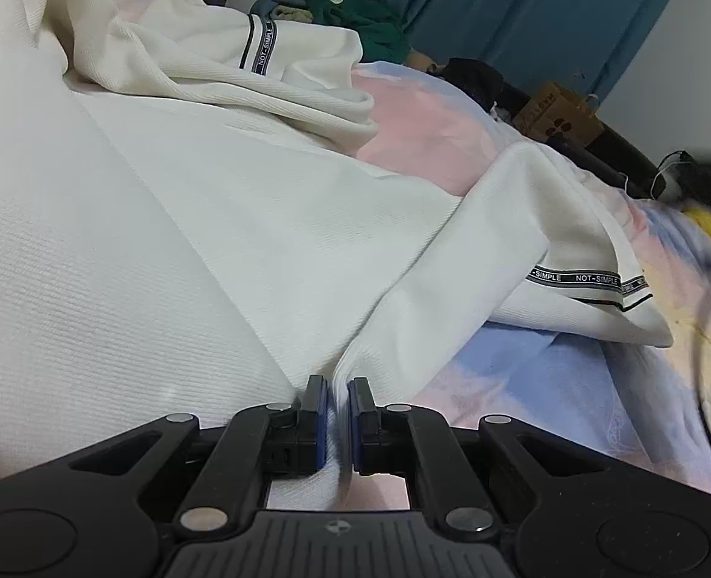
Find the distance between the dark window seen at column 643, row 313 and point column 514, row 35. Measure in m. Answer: Can't see any dark window.
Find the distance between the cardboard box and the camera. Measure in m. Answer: About 1.7 meters.
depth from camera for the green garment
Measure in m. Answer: About 1.3 meters.
